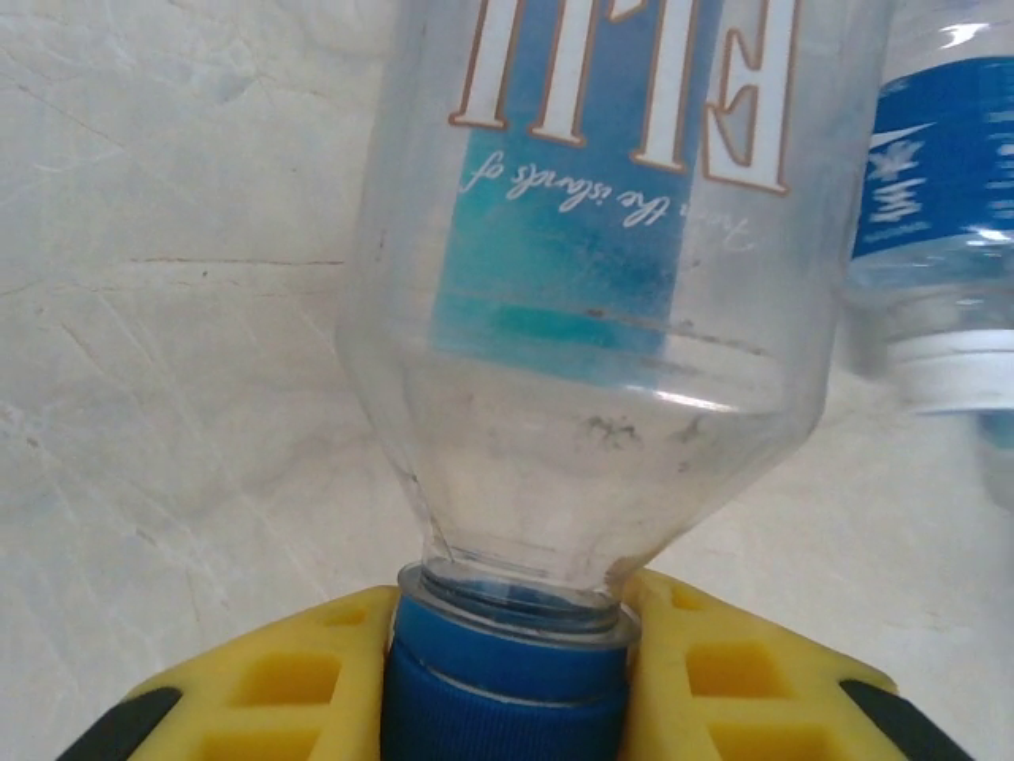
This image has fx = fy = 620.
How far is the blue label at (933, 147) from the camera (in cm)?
16.0
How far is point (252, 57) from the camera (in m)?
0.163
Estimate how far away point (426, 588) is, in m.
0.074
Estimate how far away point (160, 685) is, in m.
0.062
